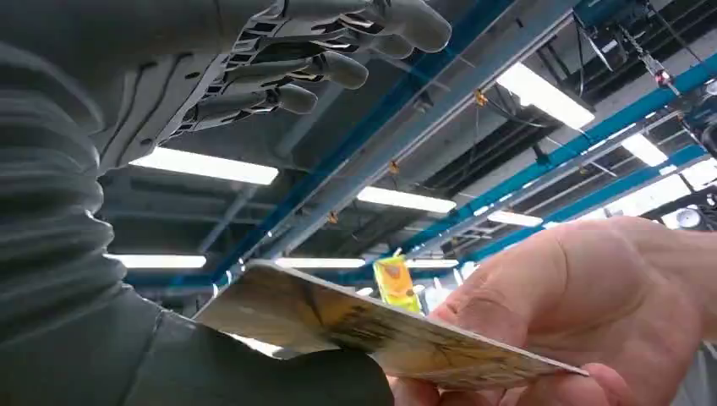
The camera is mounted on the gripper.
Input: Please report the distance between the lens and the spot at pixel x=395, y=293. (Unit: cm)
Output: 62.0
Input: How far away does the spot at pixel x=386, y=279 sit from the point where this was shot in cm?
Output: 64.3
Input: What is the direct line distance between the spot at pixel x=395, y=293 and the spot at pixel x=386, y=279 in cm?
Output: 3.3
